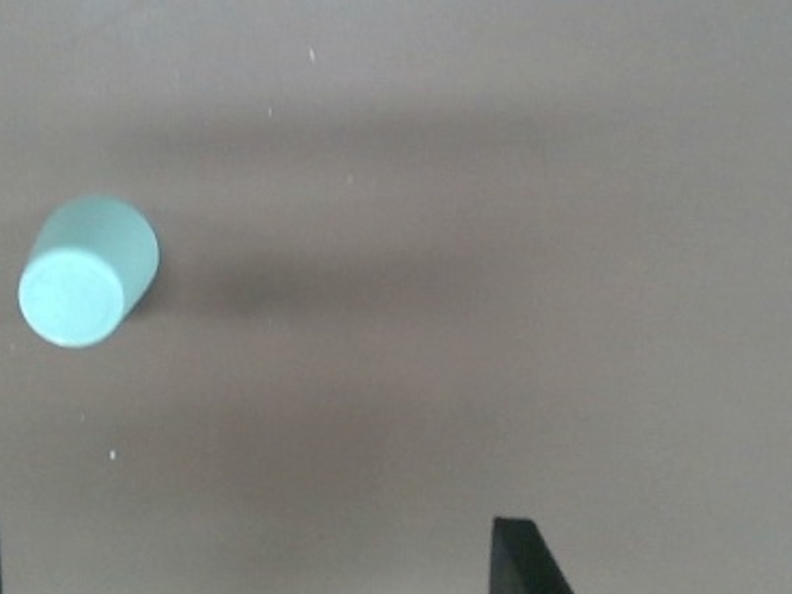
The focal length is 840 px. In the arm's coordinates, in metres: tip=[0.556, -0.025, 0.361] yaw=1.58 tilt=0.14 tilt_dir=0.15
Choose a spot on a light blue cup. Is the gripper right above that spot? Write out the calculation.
Light blue cup: pixel (95, 257)
Spot straight below the gripper: (273, 180)
Offset right in the image ≈ -0.093 m
Offset up in the image ≈ -0.024 m
Image right, in the arm's axes = (cos(yaw), sin(yaw)) = (cos(1.58), sin(1.58)) = (-0.009, 1.000)
Image up, in the arm's axes = (-sin(yaw), cos(yaw)) = (-1.000, -0.009)
Move = offset right × image right + offset up × image up = -0.093 × (-0.009, 1.000) + (-0.024) × (-1.000, -0.009) = (0.025, -0.093) m
Goal = tip + move = (0.556, -0.025) + (0.025, -0.093) = (0.581, -0.118) m
Distance to move = √(0.025² + (-0.093)²) = 0.096 m
Lined up (within 0.02 m)? 0.096 ≥ 0.02, so no
